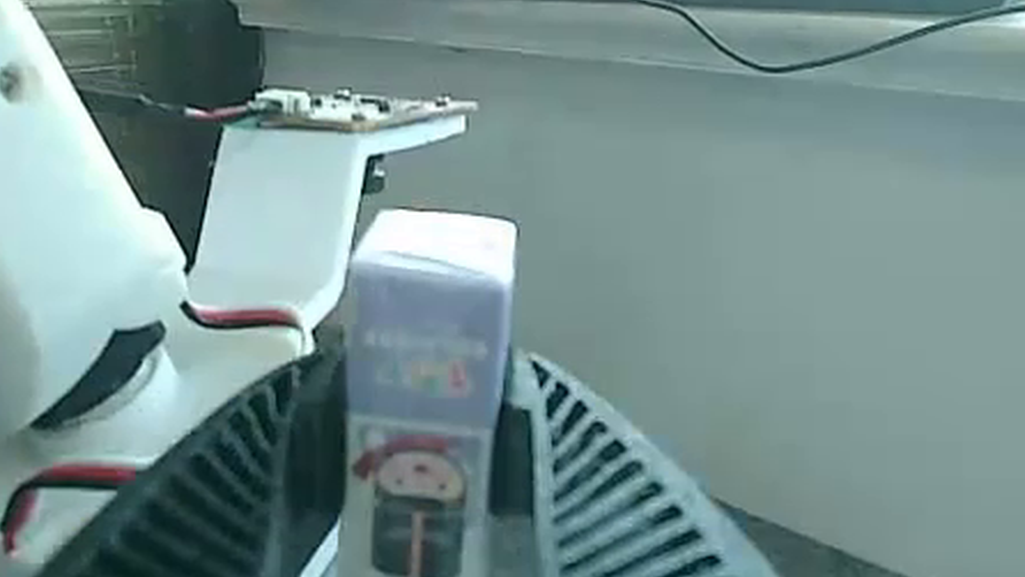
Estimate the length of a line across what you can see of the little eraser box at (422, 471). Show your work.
Actual size ≈ 1.6 cm
Edges: (347, 467), (489, 475)
Size in pixels = √((489 - 347)² + (475 - 467)²) = 142 px
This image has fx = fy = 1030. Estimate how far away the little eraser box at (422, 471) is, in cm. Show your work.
Depth = focal length · actual size / size in pixels = 1030 · 1.6 / 142 = 11.6 cm
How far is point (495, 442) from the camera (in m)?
0.12
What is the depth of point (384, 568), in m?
0.12
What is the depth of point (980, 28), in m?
0.40
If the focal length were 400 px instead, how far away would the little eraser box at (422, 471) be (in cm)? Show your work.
Depth = focal length · actual size / size in pixels = 400 · 1.6 / 142 = 4.5 cm
